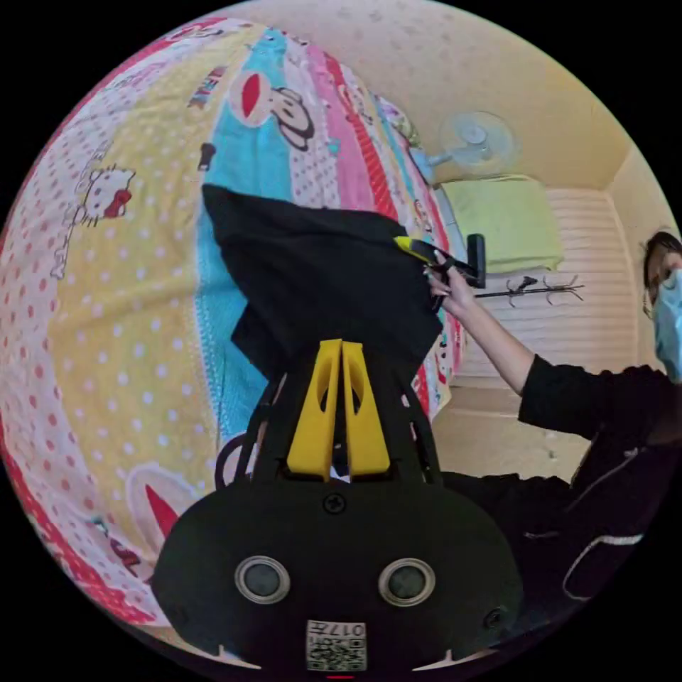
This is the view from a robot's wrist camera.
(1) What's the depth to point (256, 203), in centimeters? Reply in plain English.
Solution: The camera sees point (256, 203) at a depth of 16.1 cm.
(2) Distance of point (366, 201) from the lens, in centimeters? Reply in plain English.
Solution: In this image, the depth of point (366, 201) is roughly 34.1 cm.
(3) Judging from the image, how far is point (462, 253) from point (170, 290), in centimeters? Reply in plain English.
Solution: As the crow flies, point (462, 253) to point (170, 290) is 216.8 cm.
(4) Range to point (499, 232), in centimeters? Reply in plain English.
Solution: In this image, the depth of point (499, 232) is roughly 139.6 cm.
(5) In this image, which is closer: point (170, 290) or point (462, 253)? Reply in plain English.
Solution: Checking point (170, 290) against point (462, 253), the one with less depth is point (170, 290).
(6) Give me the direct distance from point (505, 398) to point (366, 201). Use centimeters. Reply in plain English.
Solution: The real-world distance between point (505, 398) and point (366, 201) is approximately 250.8 cm.
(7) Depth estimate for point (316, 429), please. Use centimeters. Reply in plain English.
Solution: The depth of point (316, 429) is 7.3 cm.
